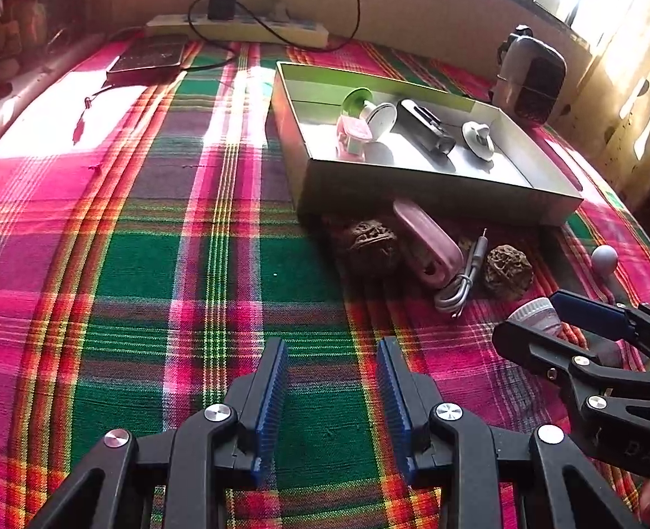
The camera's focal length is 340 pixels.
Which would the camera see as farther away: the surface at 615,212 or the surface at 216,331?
the surface at 615,212
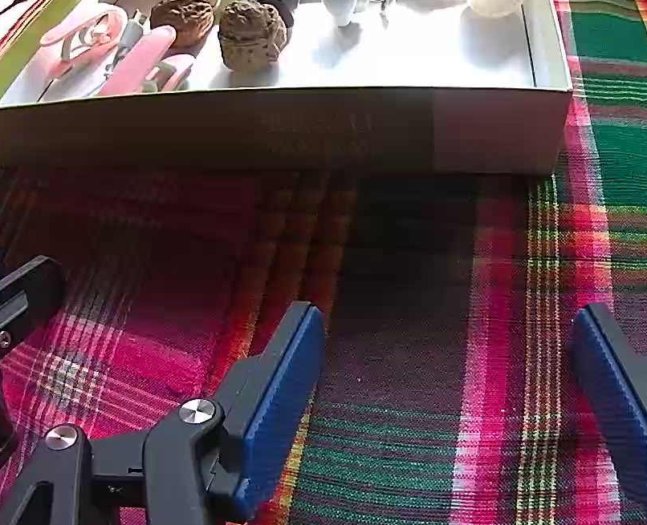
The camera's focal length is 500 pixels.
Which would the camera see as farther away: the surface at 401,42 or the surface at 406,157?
the surface at 401,42
